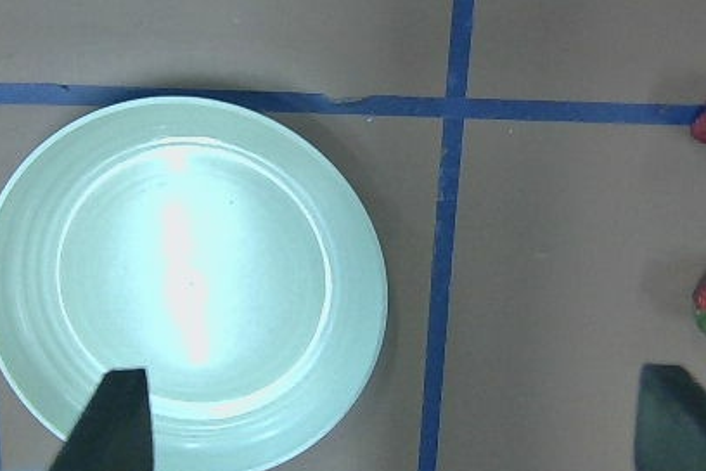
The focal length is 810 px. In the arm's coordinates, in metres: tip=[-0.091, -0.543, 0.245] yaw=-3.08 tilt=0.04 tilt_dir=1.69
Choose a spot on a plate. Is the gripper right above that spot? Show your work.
Plate: at (179, 239)
Where the gripper would land: (367, 149)
Error right in the picture ≈ -0.094 m
Error up in the picture ≈ -0.043 m
Picture right, in the arm's axes = (cos(yaw), sin(yaw)) = (cos(-3.08), sin(-3.08)) = (-0.998, -0.062)
Picture up, in the arm's axes = (-sin(yaw), cos(yaw)) = (0.062, -0.998)
Move = error right · picture right + error up · picture up = -0.094 · (-0.998, -0.062) + (-0.043) · (0.062, -0.998) = (0.091, 0.049) m
Target = tip + move = (-0.091, -0.543) + (0.091, 0.049) = (0.000, -0.494) m
Distance to move = √(0.091² + 0.049²) = 0.103 m
Lined up (within 0.02 m)? 0.103 ≥ 0.02, so no
